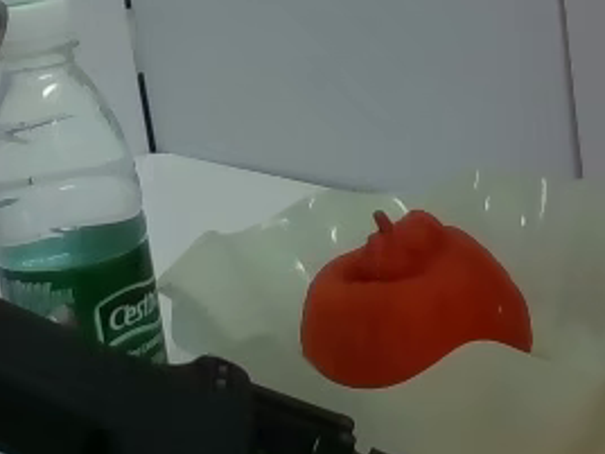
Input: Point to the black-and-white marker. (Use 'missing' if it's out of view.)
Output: missing
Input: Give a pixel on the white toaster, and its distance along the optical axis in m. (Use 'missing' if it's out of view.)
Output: missing
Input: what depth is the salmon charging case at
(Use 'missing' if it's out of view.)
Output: missing
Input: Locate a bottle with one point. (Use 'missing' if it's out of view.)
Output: (64,184)
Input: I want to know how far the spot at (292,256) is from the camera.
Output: Close to 0.607 m.
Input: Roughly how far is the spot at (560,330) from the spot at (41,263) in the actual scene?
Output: Looks like 0.216 m.
